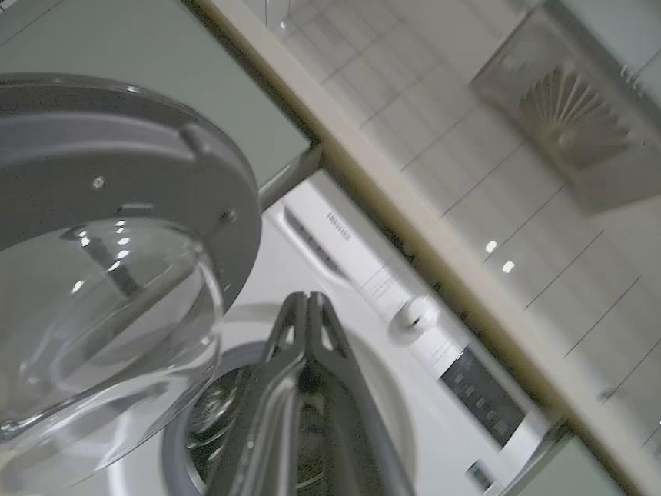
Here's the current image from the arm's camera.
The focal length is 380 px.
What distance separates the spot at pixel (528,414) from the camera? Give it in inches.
The depth is 20.0 inches.

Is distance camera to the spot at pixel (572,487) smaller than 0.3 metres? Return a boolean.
False

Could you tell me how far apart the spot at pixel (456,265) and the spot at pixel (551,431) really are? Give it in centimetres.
Straight line: 25.4 centimetres.

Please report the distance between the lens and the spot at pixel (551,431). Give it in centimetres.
It's roughly 51.0 centimetres from the lens.

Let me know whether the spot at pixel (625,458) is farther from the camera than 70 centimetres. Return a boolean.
False

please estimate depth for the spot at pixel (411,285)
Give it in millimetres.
It's roughly 542 millimetres from the lens.

